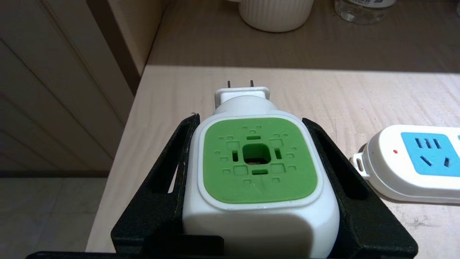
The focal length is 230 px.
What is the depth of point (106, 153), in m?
0.827
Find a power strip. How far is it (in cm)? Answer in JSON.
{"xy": [408, 161], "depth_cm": 15.7}
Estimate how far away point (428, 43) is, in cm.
27.3
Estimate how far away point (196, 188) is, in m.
0.077
